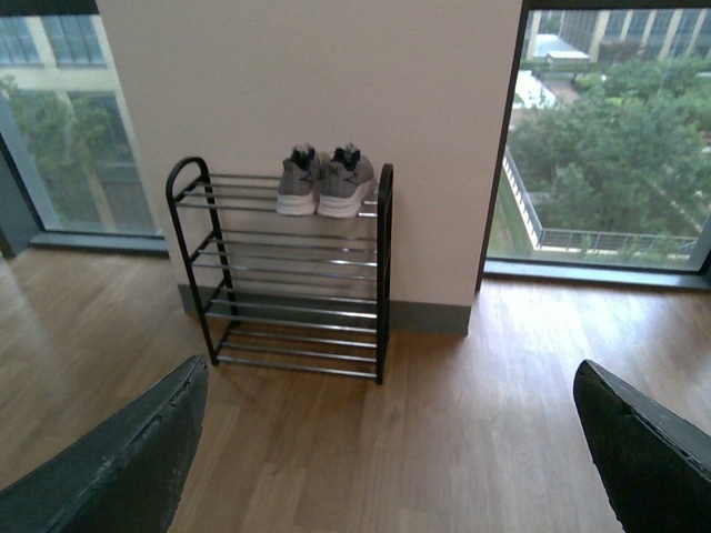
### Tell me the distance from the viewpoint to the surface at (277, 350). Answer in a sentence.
Relative to the camera, the surface at (277, 350) sits at a depth of 1.21 m.

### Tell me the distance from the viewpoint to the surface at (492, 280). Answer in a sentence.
Relative to the camera, the surface at (492, 280) sits at a depth of 1.49 m.

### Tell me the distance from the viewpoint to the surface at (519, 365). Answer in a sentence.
Relative to the camera, the surface at (519, 365) sits at a depth of 1.17 m.

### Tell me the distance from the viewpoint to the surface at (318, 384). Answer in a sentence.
Relative to the camera, the surface at (318, 384) sits at a depth of 1.13 m.

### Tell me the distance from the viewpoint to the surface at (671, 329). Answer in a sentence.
Relative to the camera, the surface at (671, 329) sits at a depth of 1.27 m.

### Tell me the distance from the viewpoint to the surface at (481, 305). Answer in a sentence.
Relative to the camera, the surface at (481, 305) sits at a depth of 1.37 m.

